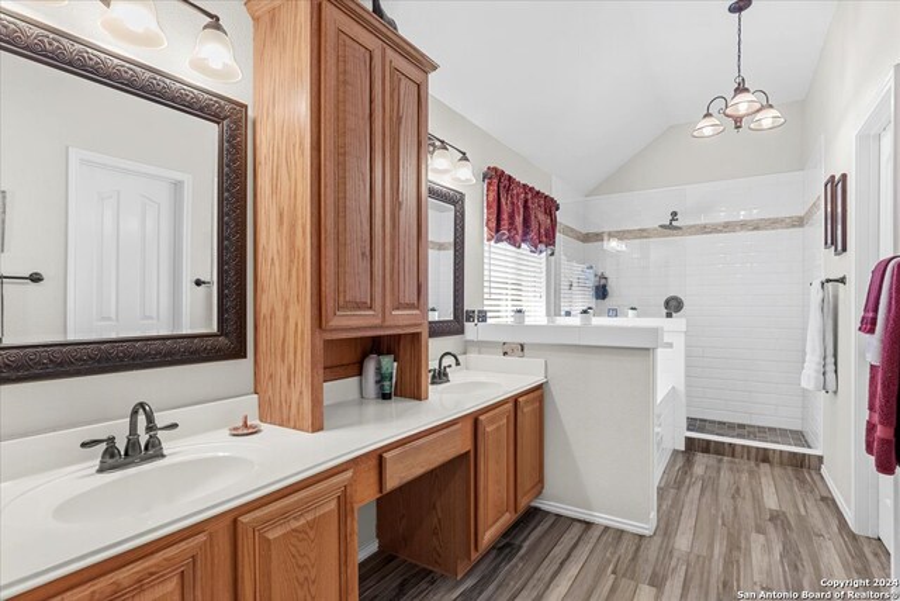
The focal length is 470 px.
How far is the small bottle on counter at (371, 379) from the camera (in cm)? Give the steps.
Endpoints: (370, 354), (370, 399)
Physical span ≈ 21.9 cm
Span in pixels = 399 − 354 = 45 px
Depth = focal length × physical span ÷ span in pixels = 470 × 21.9 ÷ 45 = 228.7 cm
